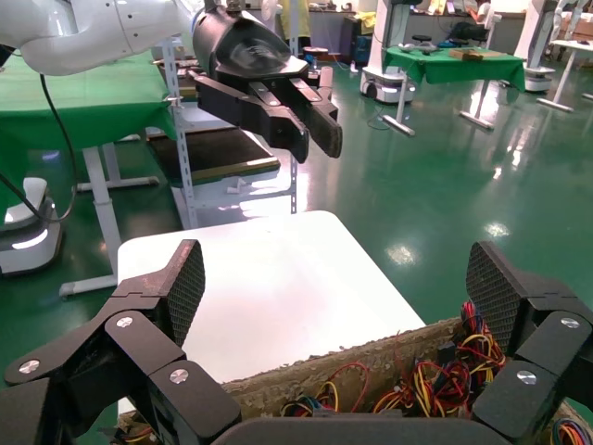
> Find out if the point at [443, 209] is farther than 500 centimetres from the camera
Nope
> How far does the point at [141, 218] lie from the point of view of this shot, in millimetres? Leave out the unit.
2173
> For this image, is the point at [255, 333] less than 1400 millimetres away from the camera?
Yep
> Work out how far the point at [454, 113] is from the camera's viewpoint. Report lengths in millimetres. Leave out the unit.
3713
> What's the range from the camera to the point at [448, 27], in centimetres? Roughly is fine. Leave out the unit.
377
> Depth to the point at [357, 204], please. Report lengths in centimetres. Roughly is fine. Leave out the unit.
233
